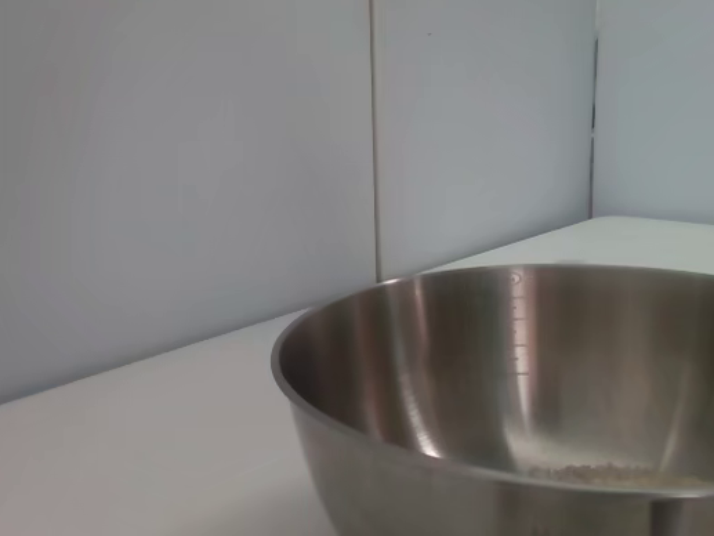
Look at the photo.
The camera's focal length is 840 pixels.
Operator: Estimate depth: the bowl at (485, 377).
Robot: I'd say 376 mm.
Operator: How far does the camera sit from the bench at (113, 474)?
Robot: Somewhere near 404 mm.
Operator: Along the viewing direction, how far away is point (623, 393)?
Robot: The camera is 366 mm from point (623, 393).
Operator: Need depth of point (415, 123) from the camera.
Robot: Depth: 724 mm.
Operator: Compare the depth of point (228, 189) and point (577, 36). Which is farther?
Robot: Point (577, 36) is farther.
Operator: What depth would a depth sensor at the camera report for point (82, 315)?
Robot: Roughly 526 mm from the viewpoint.
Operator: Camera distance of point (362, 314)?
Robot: About 351 mm.
